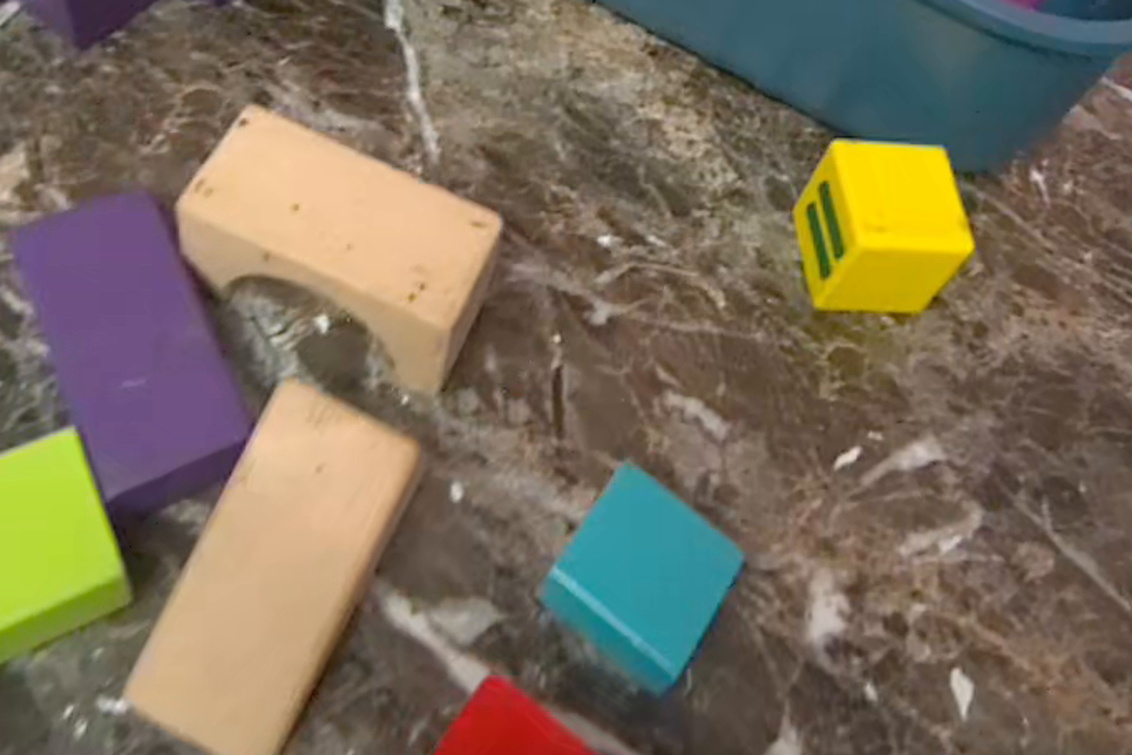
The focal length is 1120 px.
Do you know how wide the blue cube at (638, 581) is? No need to be exact. Say it as you would aloud.

Three centimetres.

I'm wondering how far the blue cube at (638, 581) is from the lime-green cube at (7, 533). No need to be exact. Say it as you would aloud.

Eleven centimetres.

